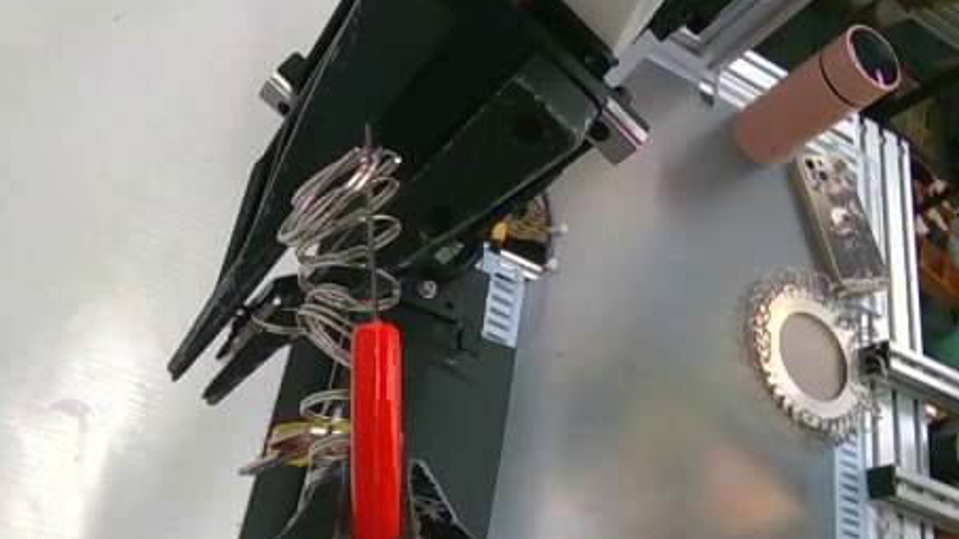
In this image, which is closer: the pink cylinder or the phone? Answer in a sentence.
The pink cylinder is closer to the camera.
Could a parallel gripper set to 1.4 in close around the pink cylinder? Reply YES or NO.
NO
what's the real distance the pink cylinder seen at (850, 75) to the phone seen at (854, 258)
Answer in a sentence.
That's roughly 7.6 in.
